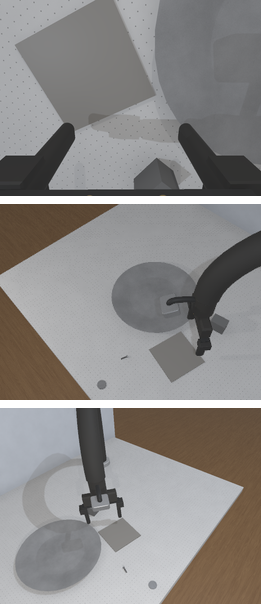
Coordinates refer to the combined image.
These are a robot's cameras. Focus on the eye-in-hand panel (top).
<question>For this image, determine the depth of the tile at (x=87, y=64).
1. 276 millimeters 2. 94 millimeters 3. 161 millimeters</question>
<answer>3</answer>
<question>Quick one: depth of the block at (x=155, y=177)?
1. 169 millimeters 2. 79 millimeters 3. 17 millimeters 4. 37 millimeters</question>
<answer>1</answer>
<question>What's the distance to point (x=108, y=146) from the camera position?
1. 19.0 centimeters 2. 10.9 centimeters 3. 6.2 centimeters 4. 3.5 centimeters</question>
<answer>1</answer>
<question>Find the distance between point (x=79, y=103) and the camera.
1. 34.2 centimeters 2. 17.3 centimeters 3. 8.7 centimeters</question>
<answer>2</answer>
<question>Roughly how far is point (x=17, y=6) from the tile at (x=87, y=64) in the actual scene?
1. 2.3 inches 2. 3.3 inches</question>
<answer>2</answer>
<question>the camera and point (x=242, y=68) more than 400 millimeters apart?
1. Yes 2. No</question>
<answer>2</answer>
